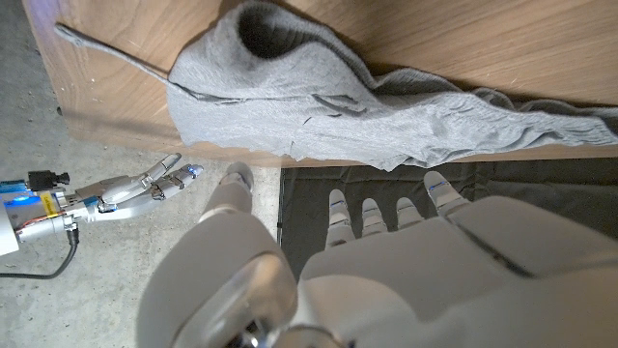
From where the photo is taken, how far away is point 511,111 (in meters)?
0.186

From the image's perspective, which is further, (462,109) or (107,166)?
(107,166)

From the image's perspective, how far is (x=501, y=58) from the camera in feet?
0.511

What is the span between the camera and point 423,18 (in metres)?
0.127

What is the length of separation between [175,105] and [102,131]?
0.395 m

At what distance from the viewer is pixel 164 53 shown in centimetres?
18.2

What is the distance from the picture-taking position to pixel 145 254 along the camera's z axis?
797 mm

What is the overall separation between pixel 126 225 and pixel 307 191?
26.55 inches

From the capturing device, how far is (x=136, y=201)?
0.374 meters

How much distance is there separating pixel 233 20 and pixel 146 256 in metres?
0.940

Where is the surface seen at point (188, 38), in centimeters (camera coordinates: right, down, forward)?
(-9.0, -10.0, 16.1)

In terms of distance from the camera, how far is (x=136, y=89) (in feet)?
0.848

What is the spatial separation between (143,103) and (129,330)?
2.827ft

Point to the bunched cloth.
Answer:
(387, 110)

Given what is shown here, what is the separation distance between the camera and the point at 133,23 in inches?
5.91

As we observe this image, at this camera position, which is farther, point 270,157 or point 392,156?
point 270,157

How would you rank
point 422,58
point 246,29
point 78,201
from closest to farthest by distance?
point 246,29
point 422,58
point 78,201

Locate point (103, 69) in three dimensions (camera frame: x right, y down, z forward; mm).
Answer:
(-208, -107, 217)
